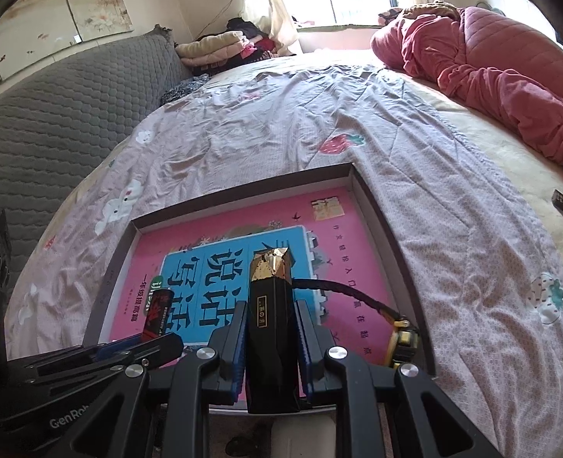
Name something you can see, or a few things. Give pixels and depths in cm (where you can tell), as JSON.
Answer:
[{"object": "grey padded headboard", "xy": [43, 131]}, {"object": "black strap", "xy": [344, 288], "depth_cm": 15.8}]

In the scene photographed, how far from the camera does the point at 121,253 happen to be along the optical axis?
0.845 feet

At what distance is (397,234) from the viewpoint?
0.696 feet

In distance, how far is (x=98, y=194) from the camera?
44.7cm

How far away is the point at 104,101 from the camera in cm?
73.5

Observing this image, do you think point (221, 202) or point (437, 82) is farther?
point (437, 82)

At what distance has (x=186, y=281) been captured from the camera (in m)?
0.227

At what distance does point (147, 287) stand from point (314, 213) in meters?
0.205

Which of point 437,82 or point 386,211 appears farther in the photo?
point 437,82

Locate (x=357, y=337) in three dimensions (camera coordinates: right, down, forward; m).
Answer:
(0.056, 0.078, 0.154)

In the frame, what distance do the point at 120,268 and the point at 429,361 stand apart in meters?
0.329

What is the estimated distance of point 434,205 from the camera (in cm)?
22.9

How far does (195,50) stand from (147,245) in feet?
5.858

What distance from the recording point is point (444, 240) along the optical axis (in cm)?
19.5

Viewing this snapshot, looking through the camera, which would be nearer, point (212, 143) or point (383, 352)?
point (383, 352)

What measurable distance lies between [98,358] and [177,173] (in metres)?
0.380

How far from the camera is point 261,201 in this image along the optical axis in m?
0.281

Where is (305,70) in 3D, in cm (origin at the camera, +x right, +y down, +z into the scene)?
(9.4, -59.6, 74.4)
